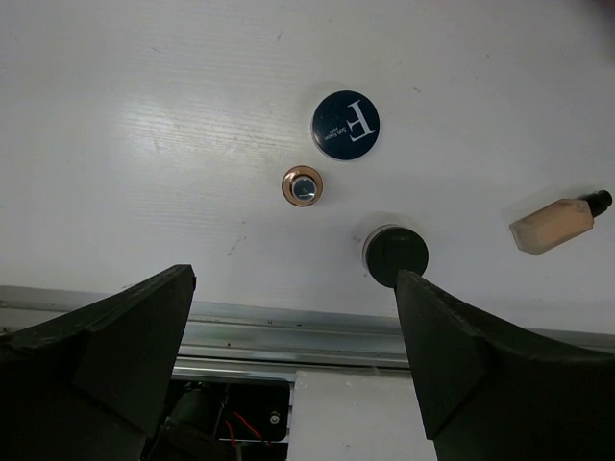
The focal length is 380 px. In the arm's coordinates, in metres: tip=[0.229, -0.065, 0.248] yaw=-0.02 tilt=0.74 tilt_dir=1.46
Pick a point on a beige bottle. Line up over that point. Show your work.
Beige bottle: at (567, 218)
Spot straight below the gripper: (284, 217)
Error right in the image: about 0.281 m
Error up in the image: about 0.001 m
Image right, in the arm's axes = (cos(yaw), sin(yaw)) = (cos(-0.02), sin(-0.02)) = (1.000, -0.020)
Image up, in the arm's axes = (-sin(yaw), cos(yaw)) = (0.020, 1.000)
Move = error right * image right + error up * image up = 0.281 * (1.000, -0.020) + 0.001 * (0.020, 1.000) = (0.281, -0.005) m
Target = tip + move = (0.229, -0.065) + (0.281, -0.005) = (0.510, -0.070) m
Length of the move = sqrt(0.281^2 + (-0.005)^2) = 0.281 m
Lined up before moving (within 0.02 m)? 0.281 >= 0.02, so no
